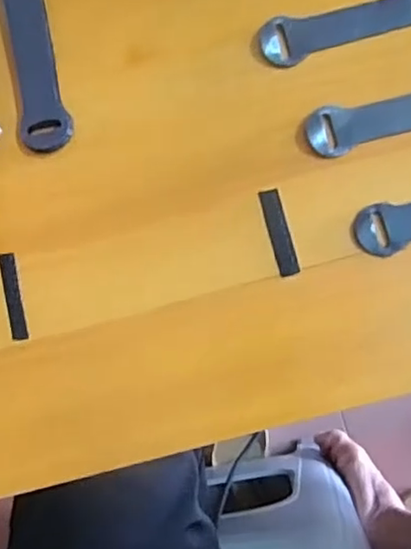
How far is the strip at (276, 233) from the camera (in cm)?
32.6
